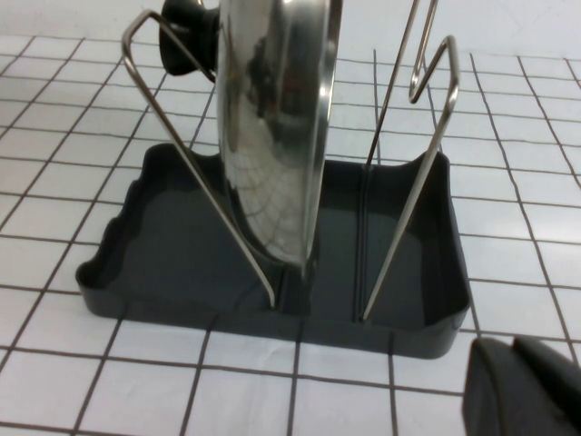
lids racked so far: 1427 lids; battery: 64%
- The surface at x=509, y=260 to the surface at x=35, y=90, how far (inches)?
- Straight-line distance, the surface at x=509, y=260 to the surface at x=35, y=90: 16.3 inches.
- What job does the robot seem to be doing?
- It seems to be putting a pot lid into a rack or taking it out.
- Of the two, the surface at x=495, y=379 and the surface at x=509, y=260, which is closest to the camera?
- Of the surface at x=495, y=379 and the surface at x=509, y=260, the shallower in depth is the surface at x=495, y=379.
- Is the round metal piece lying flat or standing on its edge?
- It is standing upright on its edge.
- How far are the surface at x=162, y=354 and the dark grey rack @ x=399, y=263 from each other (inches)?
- Between the surface at x=162, y=354 and the dark grey rack @ x=399, y=263, the distance is 6.1 inches.
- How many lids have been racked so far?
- So far, 1427 lids have been racked.
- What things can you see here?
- I can see a shiny metal pot lid with a black knob, a dark rack with a tray base and wire supports, a white tiled surface, and part of a dark gripper at the edge.
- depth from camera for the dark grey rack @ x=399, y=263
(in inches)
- Measured from the camera, the dark grey rack @ x=399, y=263 is 13.8 inches away.
